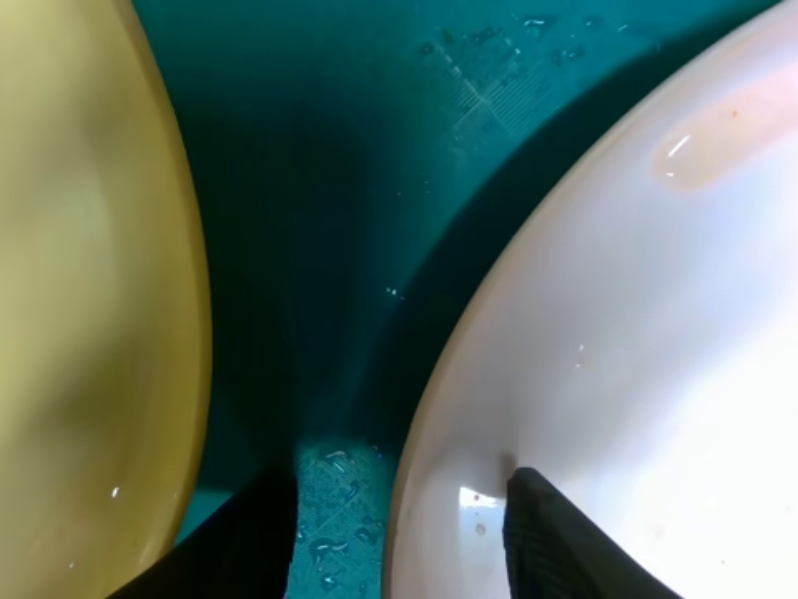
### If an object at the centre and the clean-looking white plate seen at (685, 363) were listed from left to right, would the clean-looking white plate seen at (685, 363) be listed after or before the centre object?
after

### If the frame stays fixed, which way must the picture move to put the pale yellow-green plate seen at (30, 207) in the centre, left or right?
right

